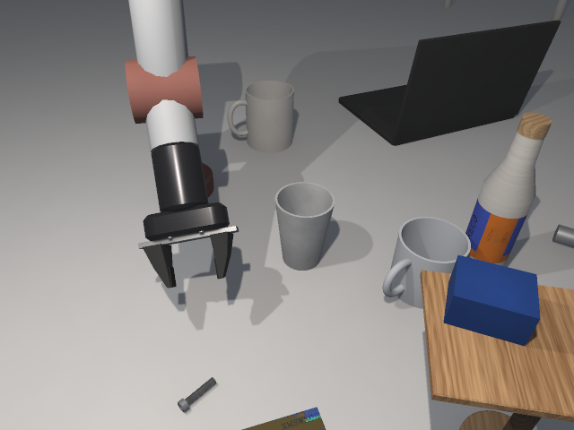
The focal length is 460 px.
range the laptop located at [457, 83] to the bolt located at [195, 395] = 28.1 inches
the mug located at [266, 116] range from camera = 32.5 inches
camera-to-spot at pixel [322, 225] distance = 22.7 inches
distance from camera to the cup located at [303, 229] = 22.5 inches
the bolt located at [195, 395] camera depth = 18.6 inches
